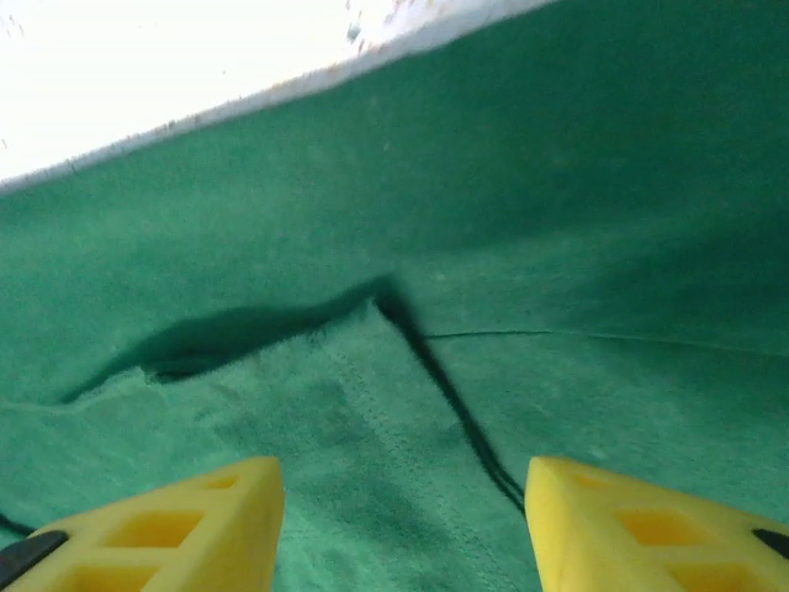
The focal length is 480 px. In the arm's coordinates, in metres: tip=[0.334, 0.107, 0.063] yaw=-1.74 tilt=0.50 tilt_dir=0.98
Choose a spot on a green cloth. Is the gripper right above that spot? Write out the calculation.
Green cloth: pixel (560, 184)
Going straight down, the gripper lands at: (473, 392)
Error right in the image ≈ 0.018 m
Error up in the image ≈ 0.055 m
Image right, in the arm's axes = (cos(yaw), sin(yaw)) = (cos(-1.74), sin(-1.74)) = (-0.168, -0.986)
Image up, in the arm's axes = (-sin(yaw), cos(yaw)) = (0.986, -0.168)
Move = error right × image right + error up × image up = 0.018 × (-0.168, -0.986) + 0.055 × (0.986, -0.168) = (0.051, -0.027) m
Target = tip + move = (0.334, 0.107) + (0.051, -0.027) = (0.385, 0.080) m
Distance to move = √(0.051² + (-0.027)²) = 0.058 m
Lined up (within 0.02 m)? 0.058 ≥ 0.02, so no
